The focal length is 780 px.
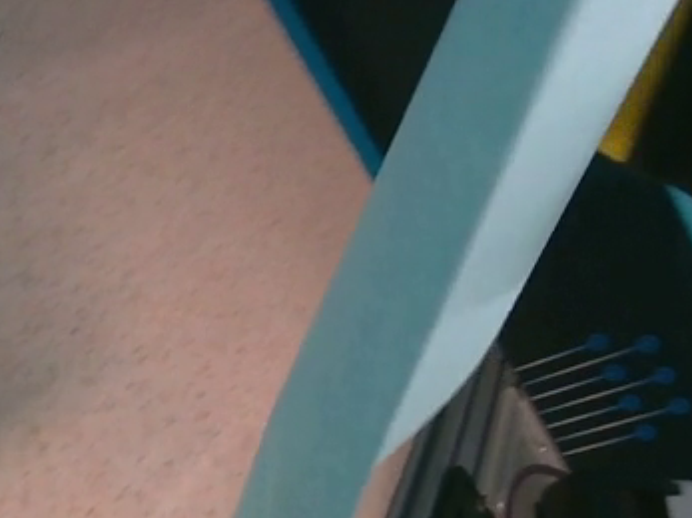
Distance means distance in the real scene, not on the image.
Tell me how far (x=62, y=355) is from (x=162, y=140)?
17.0 centimetres

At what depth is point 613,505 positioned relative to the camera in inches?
17.85

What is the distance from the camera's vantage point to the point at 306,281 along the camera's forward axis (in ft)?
1.735

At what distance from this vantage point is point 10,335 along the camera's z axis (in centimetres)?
30.8

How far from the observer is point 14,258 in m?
0.326

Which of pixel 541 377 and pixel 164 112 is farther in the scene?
pixel 541 377

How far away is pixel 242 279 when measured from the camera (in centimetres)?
46.5

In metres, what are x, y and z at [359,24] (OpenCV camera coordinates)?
(0.010, -0.207, 0.715)

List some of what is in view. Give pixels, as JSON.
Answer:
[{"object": "paper", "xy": [479, 230]}]

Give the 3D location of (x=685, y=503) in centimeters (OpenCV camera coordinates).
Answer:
(19.0, 13.8, 44.9)

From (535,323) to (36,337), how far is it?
55.8cm

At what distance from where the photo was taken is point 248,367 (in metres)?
0.436

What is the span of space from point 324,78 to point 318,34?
46 mm

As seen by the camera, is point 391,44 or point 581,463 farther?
point 581,463

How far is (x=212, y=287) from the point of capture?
17.21 inches

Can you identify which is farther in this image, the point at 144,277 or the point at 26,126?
the point at 144,277

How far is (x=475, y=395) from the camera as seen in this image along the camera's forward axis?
2.290 ft

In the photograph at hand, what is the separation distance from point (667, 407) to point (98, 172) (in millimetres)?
606
